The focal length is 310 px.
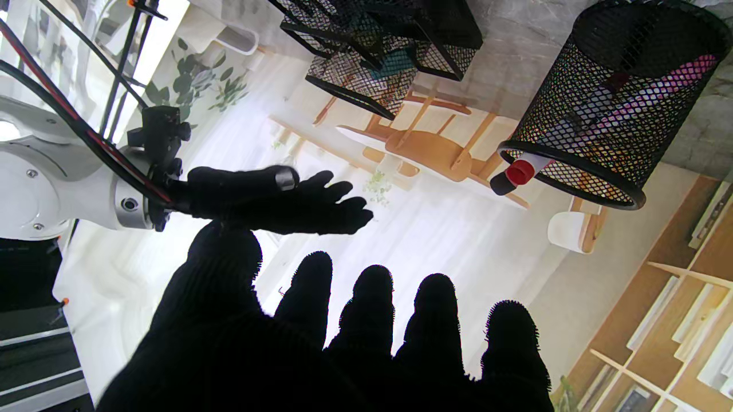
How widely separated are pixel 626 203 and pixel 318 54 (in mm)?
304

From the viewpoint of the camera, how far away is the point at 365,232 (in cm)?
51.8

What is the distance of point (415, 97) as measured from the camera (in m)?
0.582

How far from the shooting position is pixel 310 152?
70.8 centimetres

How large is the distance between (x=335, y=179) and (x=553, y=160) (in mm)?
461

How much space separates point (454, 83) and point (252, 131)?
1.918ft

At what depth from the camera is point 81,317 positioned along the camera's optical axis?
3.224 ft

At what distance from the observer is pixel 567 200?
38.9 cm

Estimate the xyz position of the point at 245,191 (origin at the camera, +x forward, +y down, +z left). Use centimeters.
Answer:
(29.8, -1.8, 10.7)

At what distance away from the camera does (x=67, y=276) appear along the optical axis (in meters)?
1.120

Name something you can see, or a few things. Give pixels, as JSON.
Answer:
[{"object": "round mesh pen cup", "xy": [595, 109]}]

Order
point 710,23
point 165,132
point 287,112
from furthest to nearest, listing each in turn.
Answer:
point 287,112, point 165,132, point 710,23

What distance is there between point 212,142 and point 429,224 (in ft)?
2.413

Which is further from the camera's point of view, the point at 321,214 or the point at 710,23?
the point at 321,214

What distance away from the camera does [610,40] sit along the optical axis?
0.187 m

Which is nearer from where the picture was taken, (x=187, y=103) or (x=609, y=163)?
(x=609, y=163)

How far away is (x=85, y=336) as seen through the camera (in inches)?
36.83

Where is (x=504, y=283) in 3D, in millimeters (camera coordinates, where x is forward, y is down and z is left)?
(387, 91, -182)
